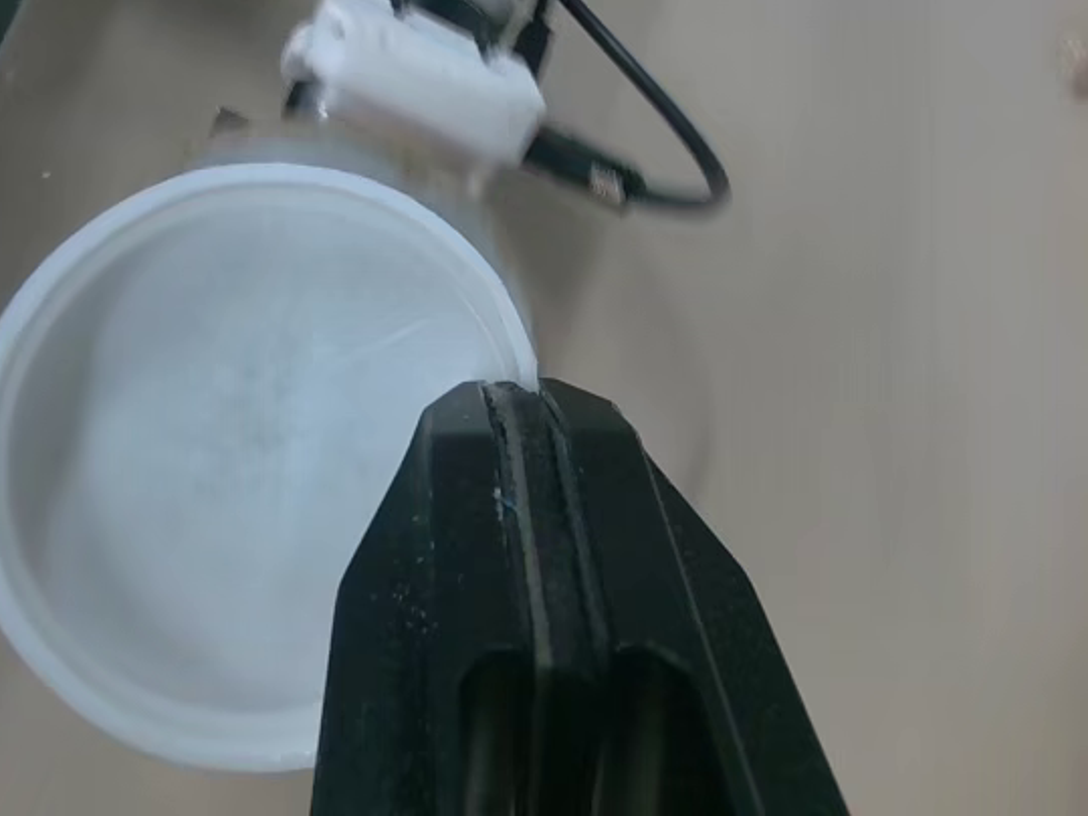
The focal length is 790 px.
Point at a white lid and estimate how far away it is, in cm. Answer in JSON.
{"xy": [202, 390], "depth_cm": 10.4}
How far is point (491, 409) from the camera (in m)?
0.080
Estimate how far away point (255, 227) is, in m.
0.101
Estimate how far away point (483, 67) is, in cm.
16.0
